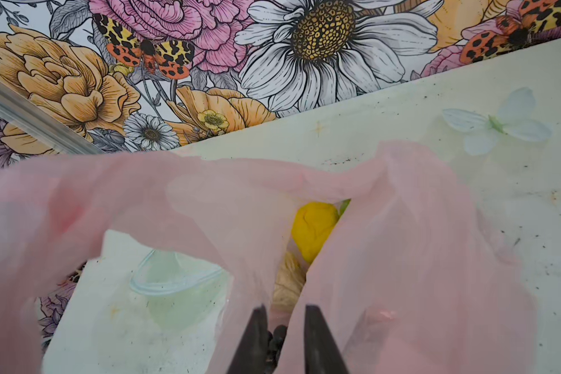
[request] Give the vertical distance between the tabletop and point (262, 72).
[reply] 4.0 in
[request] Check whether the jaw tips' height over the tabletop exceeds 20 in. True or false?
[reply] False
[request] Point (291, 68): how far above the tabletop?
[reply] 3.4 in
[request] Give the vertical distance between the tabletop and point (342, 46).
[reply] 3.6 in
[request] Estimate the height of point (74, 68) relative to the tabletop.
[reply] 9.6 in
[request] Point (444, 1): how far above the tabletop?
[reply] 3.9 in
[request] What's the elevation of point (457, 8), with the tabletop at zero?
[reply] 3.3 in
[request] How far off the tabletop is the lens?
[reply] 14.1 in
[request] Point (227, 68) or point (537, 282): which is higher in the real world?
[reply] Point (227, 68)
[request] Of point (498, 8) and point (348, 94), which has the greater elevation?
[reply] Point (498, 8)
